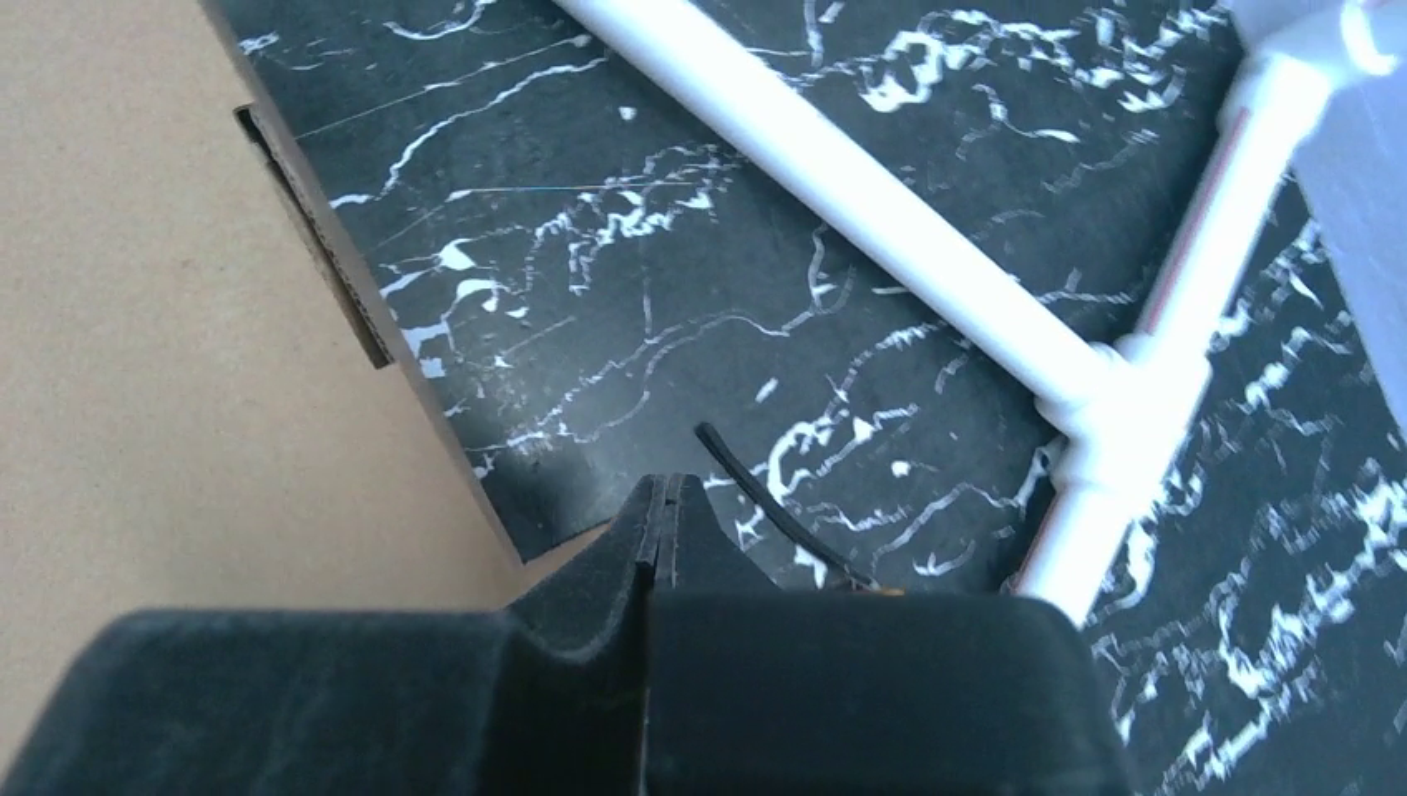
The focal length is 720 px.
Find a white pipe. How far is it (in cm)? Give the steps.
Pixel: (666, 37)
Edge pixels: (815, 209), (864, 149)
Size in pixels = sqrt((864 - 815)^2 + (209 - 149)^2) = 77 px
Real size: about 2.4 cm
Depth = focal length * real size / size in pixels = 720 * 2.4 / 77 = 22.4 cm
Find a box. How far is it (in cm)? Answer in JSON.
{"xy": [231, 471], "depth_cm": 19.9}
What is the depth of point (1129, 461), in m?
0.260
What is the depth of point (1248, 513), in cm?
31.8
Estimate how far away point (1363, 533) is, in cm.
34.1
